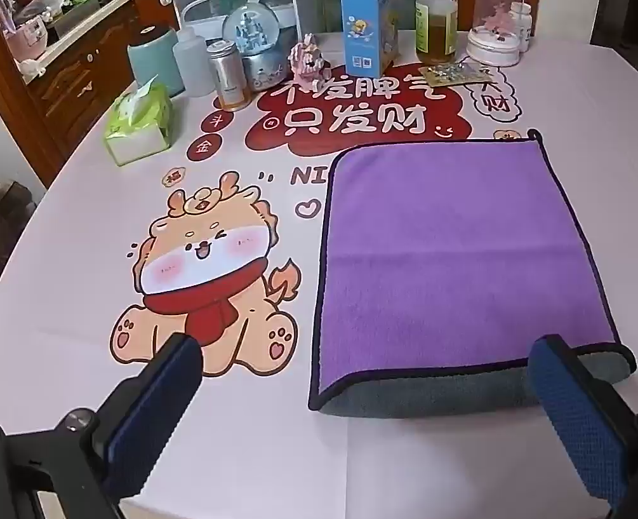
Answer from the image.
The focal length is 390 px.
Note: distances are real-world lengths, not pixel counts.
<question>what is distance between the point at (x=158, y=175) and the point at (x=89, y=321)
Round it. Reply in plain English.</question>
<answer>A string stretched from the point at (x=158, y=175) to the point at (x=89, y=321) would measure 24 cm.</answer>
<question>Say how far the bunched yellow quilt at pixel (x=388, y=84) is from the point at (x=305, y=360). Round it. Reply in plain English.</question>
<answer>I'd need a view that shows the bunched yellow quilt, and this one doesn't.</answer>
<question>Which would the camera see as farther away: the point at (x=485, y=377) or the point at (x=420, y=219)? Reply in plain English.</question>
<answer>In this photo, of the point at (x=485, y=377) and the point at (x=420, y=219), the more distant one is the point at (x=420, y=219).</answer>
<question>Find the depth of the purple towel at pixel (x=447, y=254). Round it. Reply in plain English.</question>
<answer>Along the camera's viewing axis, the purple towel at pixel (x=447, y=254) is 38 cm out.</answer>
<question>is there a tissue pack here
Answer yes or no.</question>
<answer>yes</answer>
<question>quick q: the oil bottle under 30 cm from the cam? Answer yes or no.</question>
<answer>no</answer>
